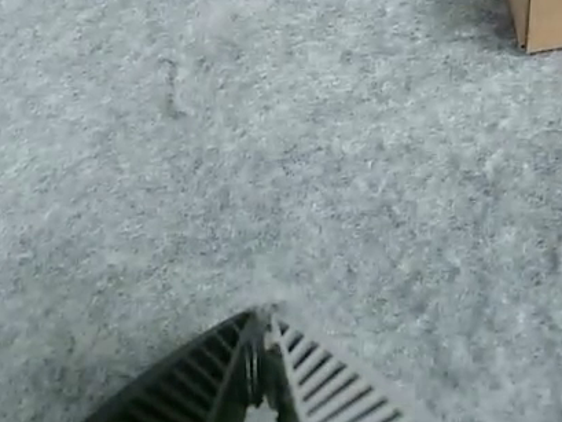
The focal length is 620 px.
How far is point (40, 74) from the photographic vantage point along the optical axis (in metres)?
0.32

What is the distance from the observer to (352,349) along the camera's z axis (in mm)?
192

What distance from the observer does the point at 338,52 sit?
27.0cm

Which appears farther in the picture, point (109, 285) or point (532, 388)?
point (109, 285)

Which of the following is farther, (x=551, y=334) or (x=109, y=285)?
(x=109, y=285)

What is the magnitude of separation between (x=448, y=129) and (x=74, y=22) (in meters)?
0.22

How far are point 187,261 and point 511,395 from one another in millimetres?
118

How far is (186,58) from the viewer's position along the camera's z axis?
0.30 metres

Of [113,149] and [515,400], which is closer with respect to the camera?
[515,400]

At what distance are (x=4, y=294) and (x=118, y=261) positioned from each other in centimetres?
4.8

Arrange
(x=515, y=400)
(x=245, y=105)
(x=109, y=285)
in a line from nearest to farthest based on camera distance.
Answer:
(x=515, y=400), (x=109, y=285), (x=245, y=105)

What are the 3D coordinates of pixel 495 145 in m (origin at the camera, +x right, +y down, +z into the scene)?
(0.076, -0.023, 0.221)

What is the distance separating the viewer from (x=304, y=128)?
0.25 meters

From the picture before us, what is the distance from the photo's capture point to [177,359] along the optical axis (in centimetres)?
11.2

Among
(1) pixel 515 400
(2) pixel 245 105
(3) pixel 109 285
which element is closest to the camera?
(1) pixel 515 400

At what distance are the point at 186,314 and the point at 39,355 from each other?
5.6 cm

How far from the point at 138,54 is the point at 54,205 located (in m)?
0.09

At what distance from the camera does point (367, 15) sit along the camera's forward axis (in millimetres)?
279

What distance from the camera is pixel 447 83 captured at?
0.799 feet

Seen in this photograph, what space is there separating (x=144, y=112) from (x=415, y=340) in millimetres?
162

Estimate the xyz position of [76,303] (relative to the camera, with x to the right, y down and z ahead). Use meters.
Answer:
(-0.076, 0.034, 0.232)

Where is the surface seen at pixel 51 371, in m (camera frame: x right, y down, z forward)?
(-0.081, 0.056, 0.218)

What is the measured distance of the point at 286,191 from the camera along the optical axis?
235mm
